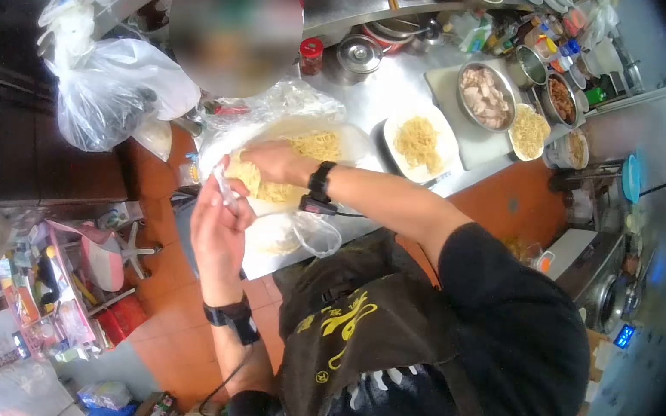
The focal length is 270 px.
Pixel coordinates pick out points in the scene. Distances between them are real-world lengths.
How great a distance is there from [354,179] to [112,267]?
1467mm

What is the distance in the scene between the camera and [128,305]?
50.90 inches

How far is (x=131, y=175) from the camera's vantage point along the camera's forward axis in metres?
1.375

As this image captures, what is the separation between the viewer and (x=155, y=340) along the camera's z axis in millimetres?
1341

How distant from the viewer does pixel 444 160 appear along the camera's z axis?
741 mm

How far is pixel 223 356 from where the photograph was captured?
34.0 centimetres

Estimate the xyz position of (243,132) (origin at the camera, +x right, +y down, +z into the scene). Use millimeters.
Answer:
(-230, -199, 641)

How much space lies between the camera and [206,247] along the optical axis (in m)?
0.275

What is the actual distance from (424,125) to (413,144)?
2.48 inches

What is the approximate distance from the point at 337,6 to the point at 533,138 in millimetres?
760

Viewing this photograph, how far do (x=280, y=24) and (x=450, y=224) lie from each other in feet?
1.593

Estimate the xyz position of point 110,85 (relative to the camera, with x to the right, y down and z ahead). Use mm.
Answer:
(-302, -176, 238)

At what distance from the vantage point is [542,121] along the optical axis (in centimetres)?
68.4

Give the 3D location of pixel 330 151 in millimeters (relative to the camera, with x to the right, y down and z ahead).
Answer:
(-4, -146, 669)

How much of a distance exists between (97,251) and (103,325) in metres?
0.483

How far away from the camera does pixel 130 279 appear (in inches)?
55.02

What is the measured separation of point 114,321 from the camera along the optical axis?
3.655ft
